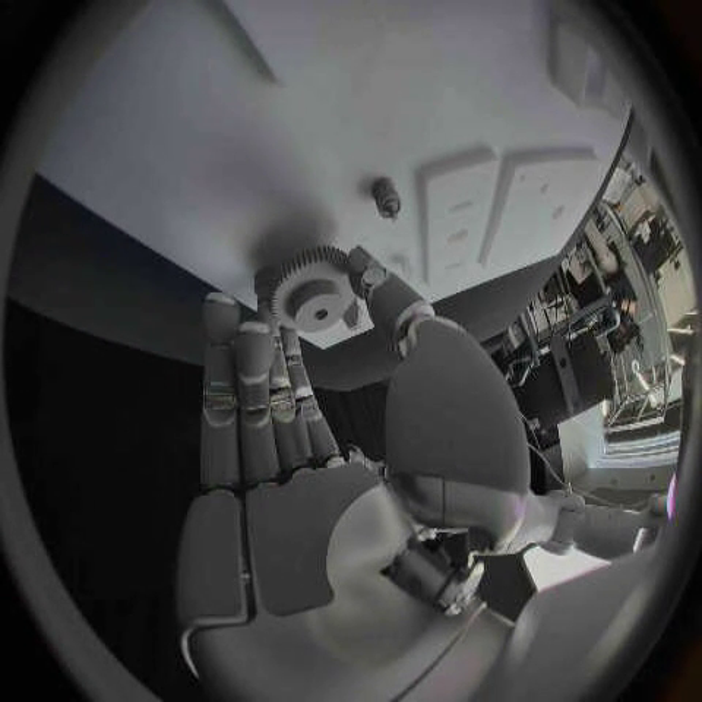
**Question:** What's the depth of pixel column 443, row 146 in this frame? Use centimetres. Round it.
**Answer:** 8

**Question:** depth from camera for pixel column 388, row 255
Use centimetres. Round it.
**Answer:** 15

**Question:** Report the point-to-point distance between pixel column 508, row 250 and pixel column 417, row 215. Use centimetres. Round it.
**Answer:** 13

**Question:** Along the viewing direction, how far away is pixel column 296, row 199? Use centimetres. Round it.
**Answer:** 10

**Question:** What's the camera depth reading for pixel column 508, row 250? Use centimetres. Round it.
**Answer:** 16

**Question:** Give the 3D distance separating pixel column 399, row 146 and pixel column 443, row 146. Use centimetres. Round it.
**Answer:** 3

**Question:** Depth reading at pixel column 417, row 215? Use centimetres. Round it.
**Answer:** 12

